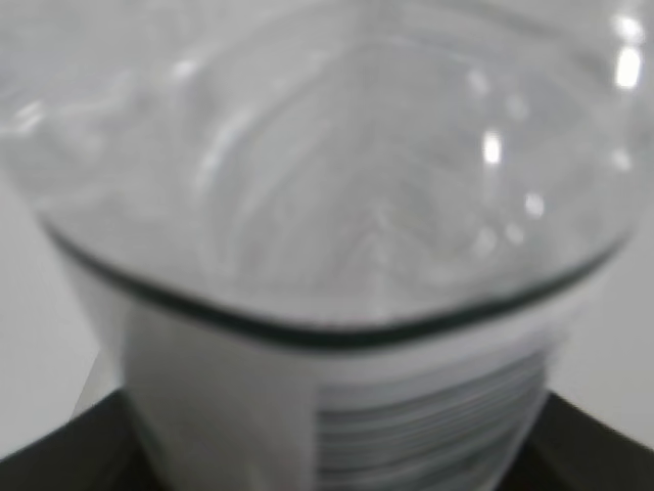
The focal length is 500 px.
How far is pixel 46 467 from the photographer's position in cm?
6.3

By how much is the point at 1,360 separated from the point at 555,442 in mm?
405

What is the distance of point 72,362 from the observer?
1.448 feet

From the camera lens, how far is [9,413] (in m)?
0.380

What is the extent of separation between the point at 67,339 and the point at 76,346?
1.5 centimetres

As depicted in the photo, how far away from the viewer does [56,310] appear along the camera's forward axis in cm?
41.4

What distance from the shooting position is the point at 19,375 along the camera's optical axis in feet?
1.262

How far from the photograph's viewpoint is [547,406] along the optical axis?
0.081 meters

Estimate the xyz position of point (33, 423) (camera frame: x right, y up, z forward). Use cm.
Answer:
(-23.8, -15.8, 40.5)

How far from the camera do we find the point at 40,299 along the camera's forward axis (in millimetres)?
394

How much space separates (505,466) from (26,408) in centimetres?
42.8

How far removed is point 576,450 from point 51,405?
46.2 centimetres

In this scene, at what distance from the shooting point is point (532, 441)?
0.069 metres

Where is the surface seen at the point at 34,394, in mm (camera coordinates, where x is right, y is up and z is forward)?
(-235, -133, 402)

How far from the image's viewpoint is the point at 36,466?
63 mm

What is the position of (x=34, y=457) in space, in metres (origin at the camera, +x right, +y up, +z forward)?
(-0.038, -0.030, 0.065)
